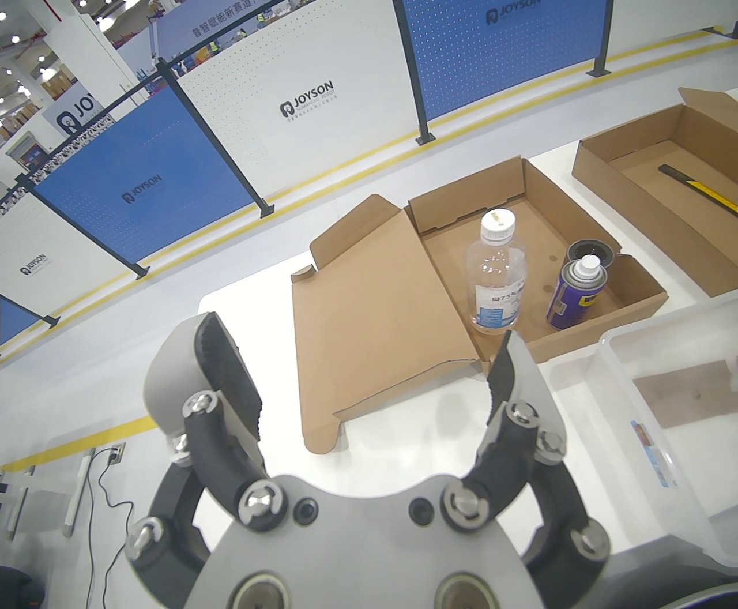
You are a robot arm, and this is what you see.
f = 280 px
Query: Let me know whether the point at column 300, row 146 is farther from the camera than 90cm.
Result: Yes.
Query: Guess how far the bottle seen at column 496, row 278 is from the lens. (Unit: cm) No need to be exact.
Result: Its depth is about 29cm.
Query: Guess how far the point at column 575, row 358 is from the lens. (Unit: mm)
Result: About 339mm from the camera.
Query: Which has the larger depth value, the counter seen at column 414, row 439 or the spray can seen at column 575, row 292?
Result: The counter is the farther one.
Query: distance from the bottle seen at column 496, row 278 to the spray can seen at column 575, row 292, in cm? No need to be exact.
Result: The distance is about 9cm.
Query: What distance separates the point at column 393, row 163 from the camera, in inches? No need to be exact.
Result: 84in.
